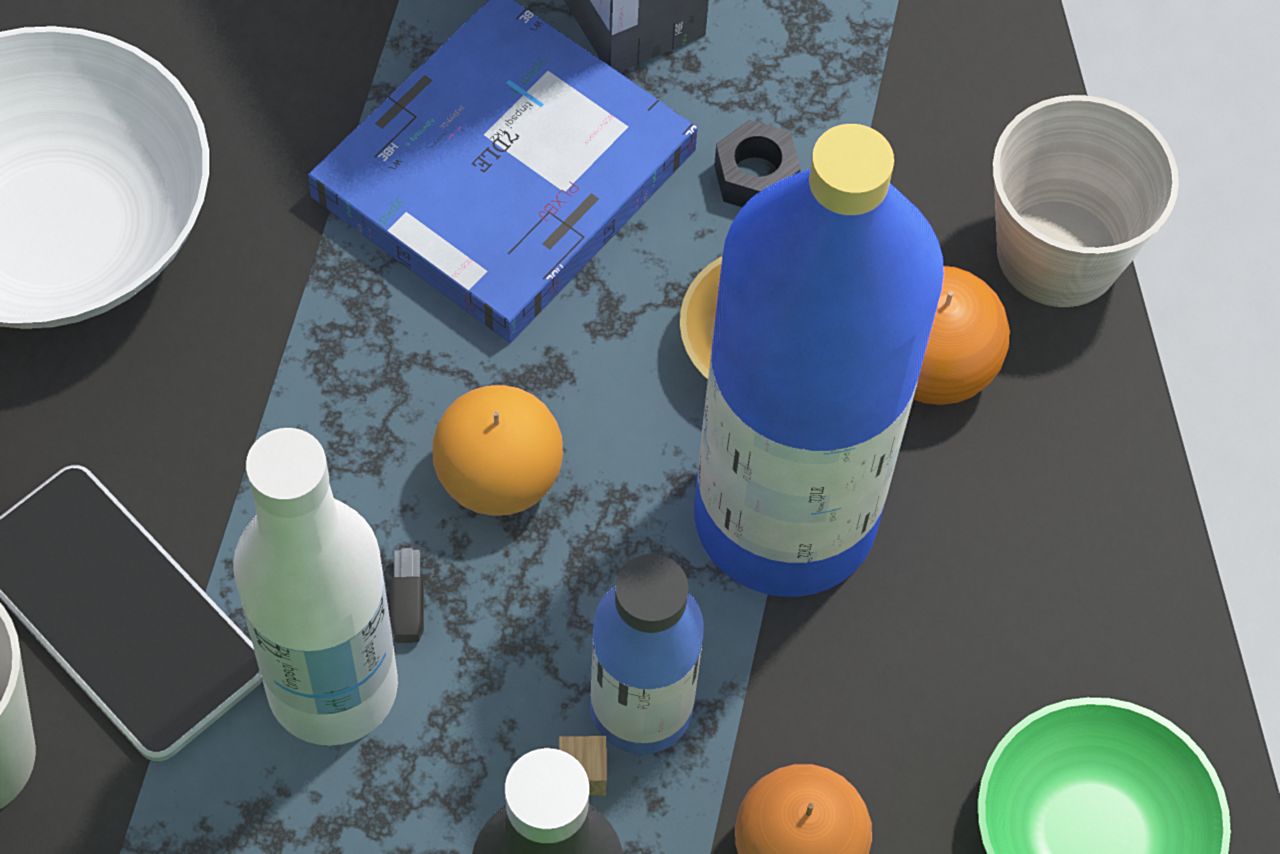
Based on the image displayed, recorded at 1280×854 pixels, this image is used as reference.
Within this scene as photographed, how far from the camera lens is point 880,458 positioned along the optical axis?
3.660 ft

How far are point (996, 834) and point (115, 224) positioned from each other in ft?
1.72

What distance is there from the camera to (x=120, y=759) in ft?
3.86

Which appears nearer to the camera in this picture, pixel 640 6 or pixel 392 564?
pixel 392 564

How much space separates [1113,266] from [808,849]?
0.33 m

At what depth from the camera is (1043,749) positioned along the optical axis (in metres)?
1.18

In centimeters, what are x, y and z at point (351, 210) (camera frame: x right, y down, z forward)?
(-14.2, -10.7, 128.8)

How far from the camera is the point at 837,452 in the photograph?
1086 mm

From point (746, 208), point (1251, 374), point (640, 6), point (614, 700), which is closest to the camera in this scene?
point (746, 208)

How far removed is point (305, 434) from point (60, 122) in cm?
39.0

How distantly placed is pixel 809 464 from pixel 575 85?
311mm

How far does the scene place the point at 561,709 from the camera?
3.915ft

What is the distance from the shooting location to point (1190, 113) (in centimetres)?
248.9

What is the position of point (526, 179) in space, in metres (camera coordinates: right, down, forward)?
(-0.056, -0.123, 1.294)

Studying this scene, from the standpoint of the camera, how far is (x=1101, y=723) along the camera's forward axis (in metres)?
1.18

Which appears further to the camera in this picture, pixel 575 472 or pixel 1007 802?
pixel 575 472

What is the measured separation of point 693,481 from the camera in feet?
4.09

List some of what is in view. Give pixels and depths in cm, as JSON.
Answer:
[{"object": "phone", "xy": [121, 614], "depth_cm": 119.9}, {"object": "cup", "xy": [1078, 196], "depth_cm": 131.4}]
